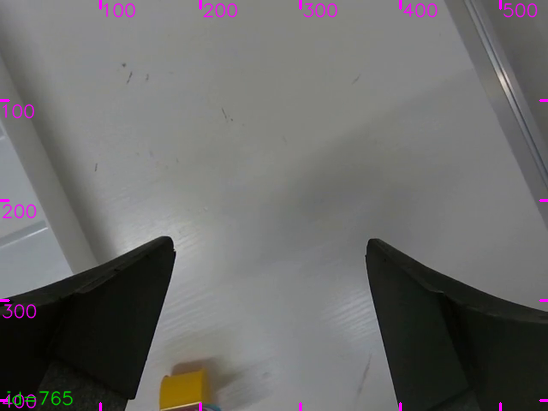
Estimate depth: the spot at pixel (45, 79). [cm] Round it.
28 centimeters
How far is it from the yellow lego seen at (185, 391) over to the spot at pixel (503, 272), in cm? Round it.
30 centimeters
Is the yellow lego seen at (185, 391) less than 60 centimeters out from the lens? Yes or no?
yes
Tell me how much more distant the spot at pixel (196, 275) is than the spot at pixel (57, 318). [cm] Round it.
21 centimeters
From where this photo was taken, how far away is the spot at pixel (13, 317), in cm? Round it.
6 centimeters
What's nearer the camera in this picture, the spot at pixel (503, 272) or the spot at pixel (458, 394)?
the spot at pixel (458, 394)
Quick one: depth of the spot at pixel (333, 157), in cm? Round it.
30 centimeters
